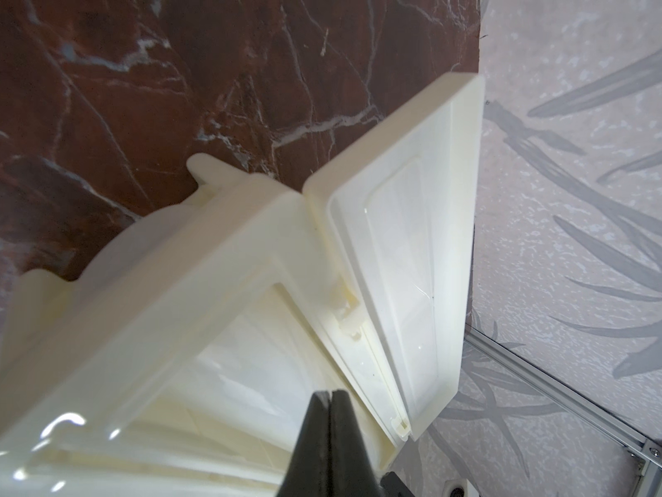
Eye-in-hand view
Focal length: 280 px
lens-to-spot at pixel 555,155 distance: 12 inches.
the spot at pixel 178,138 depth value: 5 inches.
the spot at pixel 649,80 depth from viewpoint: 8 inches.
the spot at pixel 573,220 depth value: 13 inches.
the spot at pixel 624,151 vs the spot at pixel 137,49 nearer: The spot at pixel 137,49.
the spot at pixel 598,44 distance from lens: 8 inches.
